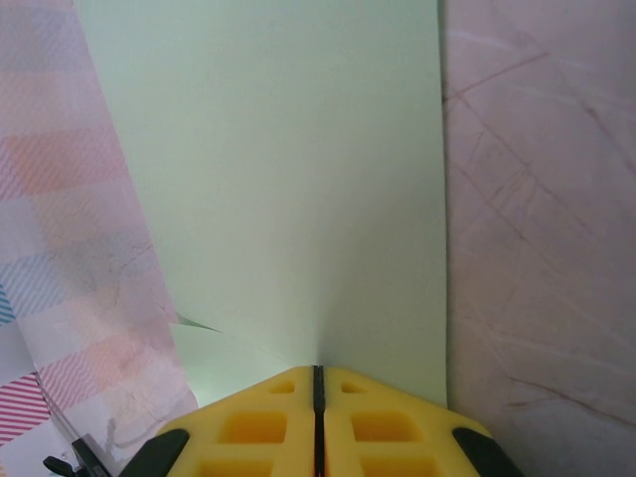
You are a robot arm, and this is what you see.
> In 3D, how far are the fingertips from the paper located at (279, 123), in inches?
2.4 inches
